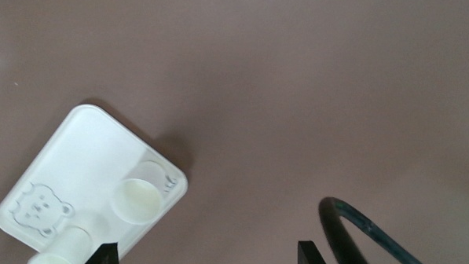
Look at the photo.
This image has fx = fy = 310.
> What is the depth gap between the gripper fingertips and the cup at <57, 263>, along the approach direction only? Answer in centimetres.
about 28.0 cm
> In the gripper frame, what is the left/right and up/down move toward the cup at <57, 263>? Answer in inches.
left by 9.7 in, down by 6.6 in
